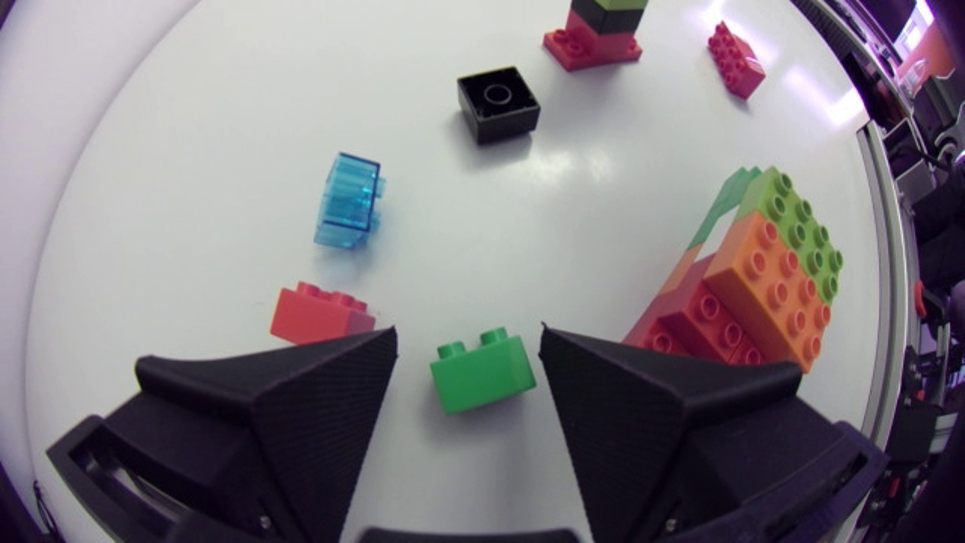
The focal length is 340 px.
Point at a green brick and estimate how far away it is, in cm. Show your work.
Pixel: (480, 376)
Opposite edges: (434, 384), (525, 355)
Span in pixels = sqrt((525 - 434)**2 + (384 - 355)**2) = 96 px
Physical span ~ 3.2 cm
Depth = focal length * physical span / span in pixels = 340 * 3.2 / 96 = 11.3 cm
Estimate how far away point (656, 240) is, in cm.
15.0
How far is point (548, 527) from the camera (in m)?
0.111
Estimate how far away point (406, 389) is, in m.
0.133
